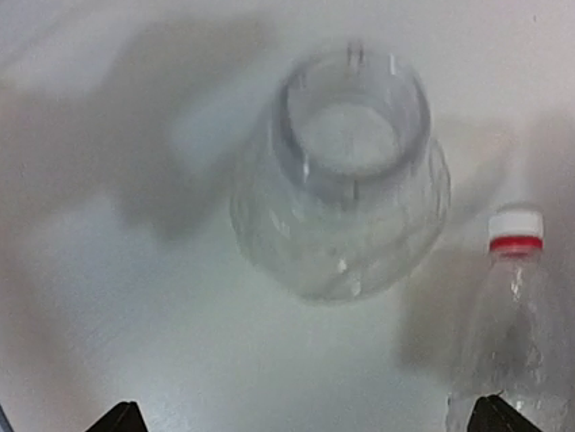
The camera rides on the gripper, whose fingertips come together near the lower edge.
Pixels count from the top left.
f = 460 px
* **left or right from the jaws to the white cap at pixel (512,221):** Right.
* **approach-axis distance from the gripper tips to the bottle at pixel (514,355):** 0.121 meters.
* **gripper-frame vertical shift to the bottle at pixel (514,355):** Down 0.107 meters.
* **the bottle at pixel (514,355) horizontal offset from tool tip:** Right 0.129 meters.
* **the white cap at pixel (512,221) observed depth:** 0.231 meters.
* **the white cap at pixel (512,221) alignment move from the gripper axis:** Right 0.112 meters / down 0.024 meters.
